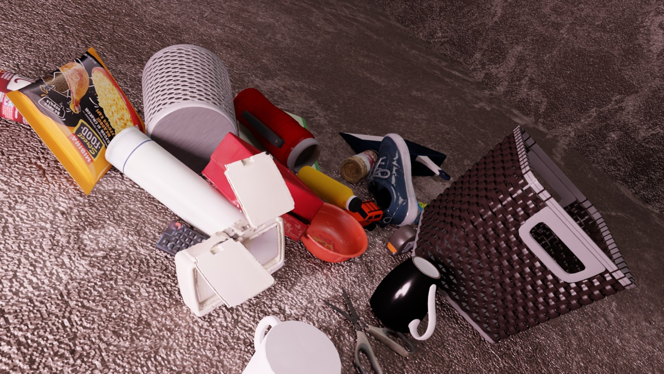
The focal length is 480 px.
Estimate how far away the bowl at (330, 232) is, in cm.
81.3
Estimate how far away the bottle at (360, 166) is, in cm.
107.1
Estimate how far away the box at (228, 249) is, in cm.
55.8
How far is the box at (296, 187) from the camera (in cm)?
73.4
